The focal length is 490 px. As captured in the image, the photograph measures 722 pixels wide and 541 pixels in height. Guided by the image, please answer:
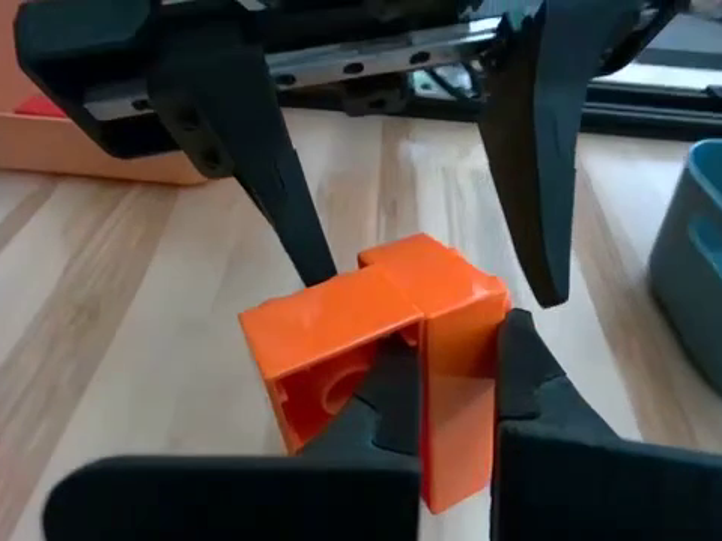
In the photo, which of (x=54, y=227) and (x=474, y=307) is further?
(x=54, y=227)

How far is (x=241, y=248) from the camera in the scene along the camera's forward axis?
0.997ft

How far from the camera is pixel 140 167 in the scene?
1.091ft

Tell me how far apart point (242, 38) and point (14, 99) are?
0.36 meters

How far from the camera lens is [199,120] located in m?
0.13

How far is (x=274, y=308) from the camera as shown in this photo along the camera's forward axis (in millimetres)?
99

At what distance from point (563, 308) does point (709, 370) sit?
0.08 m

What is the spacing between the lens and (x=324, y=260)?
12.4 centimetres

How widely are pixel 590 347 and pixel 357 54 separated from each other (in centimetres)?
20.6

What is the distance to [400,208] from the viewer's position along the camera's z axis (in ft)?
1.13

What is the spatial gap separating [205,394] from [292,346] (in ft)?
0.52

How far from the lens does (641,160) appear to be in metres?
0.41

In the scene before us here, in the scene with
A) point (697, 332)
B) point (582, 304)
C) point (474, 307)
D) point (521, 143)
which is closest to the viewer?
point (474, 307)

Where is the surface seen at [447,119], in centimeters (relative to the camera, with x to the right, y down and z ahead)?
(7.8, -13.6, 44.0)

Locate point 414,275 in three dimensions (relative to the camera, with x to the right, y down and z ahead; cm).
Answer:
(1.2, 0.1, 10.7)

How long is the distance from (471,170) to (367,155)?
0.08 metres

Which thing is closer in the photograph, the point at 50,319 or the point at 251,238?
the point at 50,319

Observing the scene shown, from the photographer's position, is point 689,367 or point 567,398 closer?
point 567,398

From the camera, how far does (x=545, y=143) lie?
0.13m

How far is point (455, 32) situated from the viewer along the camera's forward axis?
14.0 cm

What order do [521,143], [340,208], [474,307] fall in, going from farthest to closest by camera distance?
[340,208] → [521,143] → [474,307]

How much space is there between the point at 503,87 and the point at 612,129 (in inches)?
13.88

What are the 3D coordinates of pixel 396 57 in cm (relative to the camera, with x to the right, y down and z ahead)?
(1.0, -6.1, 14.1)
